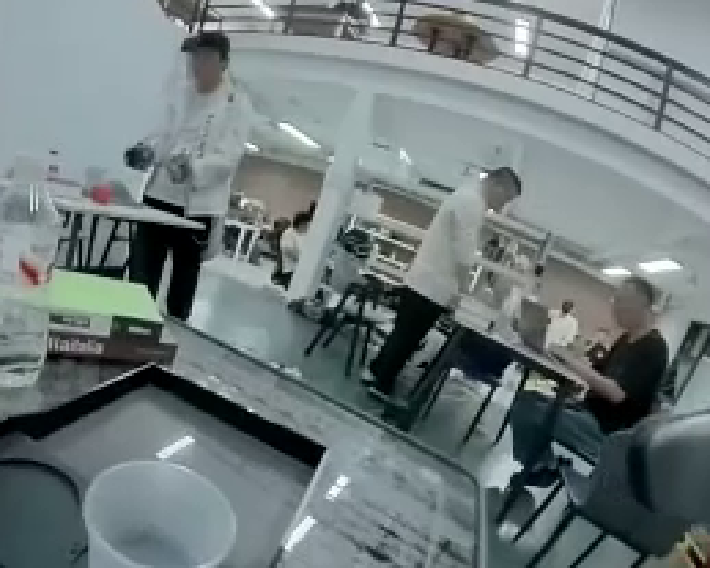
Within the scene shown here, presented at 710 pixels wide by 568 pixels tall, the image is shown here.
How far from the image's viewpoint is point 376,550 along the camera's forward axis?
32.9 cm

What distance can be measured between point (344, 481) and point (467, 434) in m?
2.539

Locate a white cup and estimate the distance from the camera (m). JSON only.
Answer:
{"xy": [154, 539], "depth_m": 0.156}

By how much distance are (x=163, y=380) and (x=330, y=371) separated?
2485 millimetres

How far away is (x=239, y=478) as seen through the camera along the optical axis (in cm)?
32.4

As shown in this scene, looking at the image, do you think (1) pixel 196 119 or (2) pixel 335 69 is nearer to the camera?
(1) pixel 196 119

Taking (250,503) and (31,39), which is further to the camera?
(31,39)

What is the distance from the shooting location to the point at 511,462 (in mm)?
2668

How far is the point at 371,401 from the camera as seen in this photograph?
2.637 meters

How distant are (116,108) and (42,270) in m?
3.064

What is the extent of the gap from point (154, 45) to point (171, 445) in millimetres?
3579

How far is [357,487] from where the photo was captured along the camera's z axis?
0.418 meters

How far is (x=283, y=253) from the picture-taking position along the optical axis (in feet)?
15.373

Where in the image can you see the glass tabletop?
(404, 517)

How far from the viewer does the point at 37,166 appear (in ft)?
0.969

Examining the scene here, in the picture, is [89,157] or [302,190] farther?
[302,190]

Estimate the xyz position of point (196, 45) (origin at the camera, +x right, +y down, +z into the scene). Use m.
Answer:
(-0.584, -1.046, 1.654)

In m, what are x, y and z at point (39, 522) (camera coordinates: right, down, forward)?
(-0.176, 0.134, 0.163)

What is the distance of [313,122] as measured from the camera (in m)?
4.948
